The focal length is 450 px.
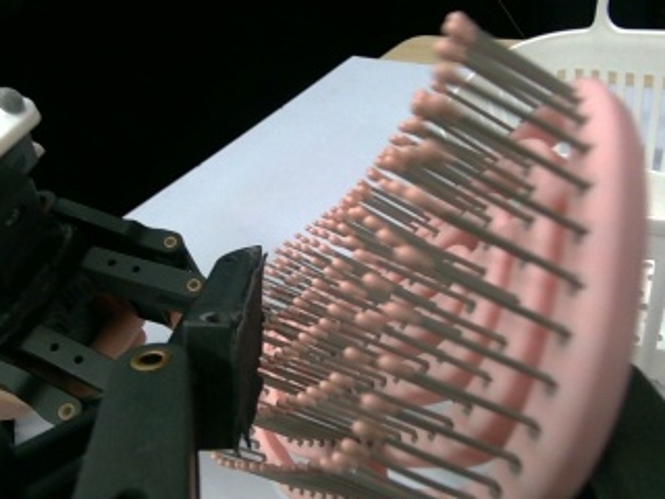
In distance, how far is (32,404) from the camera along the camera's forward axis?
14.0 cm

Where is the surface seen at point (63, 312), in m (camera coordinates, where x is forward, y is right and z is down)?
(0.168, -0.105, 0.025)

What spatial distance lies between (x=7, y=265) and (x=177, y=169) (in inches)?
37.28

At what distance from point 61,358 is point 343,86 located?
0.45 metres

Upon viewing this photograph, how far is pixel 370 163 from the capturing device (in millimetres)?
388

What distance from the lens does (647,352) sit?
0.608 ft

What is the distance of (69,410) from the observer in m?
0.14

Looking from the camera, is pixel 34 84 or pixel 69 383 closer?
pixel 69 383

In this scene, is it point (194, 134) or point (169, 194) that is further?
point (194, 134)

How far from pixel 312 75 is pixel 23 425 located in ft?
3.32

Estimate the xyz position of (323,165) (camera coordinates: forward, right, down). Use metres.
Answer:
(0.414, -0.009, -0.077)

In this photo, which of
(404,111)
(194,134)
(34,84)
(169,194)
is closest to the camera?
(404,111)

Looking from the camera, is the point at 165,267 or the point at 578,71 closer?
the point at 165,267

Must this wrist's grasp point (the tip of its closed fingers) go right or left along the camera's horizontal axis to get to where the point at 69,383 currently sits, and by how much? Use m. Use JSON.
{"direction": "left", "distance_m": 0.092}

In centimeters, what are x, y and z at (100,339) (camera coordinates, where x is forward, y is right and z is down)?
(18.5, -9.8, 3.8)

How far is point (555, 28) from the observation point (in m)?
1.20

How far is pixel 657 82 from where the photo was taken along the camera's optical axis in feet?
0.70

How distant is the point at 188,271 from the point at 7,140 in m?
0.07

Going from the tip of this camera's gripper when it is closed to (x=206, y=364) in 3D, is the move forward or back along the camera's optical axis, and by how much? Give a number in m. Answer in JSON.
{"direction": "back", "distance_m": 0.039}

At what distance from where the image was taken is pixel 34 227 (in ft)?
0.54

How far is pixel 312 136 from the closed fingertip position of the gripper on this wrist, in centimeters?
37.0

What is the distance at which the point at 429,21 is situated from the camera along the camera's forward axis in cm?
122.8

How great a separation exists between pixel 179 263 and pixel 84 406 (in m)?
0.06

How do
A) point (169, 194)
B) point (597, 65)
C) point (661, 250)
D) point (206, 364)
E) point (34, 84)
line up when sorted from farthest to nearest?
point (34, 84) > point (169, 194) > point (597, 65) > point (661, 250) > point (206, 364)

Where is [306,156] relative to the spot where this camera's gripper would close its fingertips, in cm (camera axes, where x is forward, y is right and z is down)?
(32.4, -2.7, -9.6)

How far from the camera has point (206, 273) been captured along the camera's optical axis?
0.36 meters

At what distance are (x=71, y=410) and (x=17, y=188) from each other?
3.12 inches
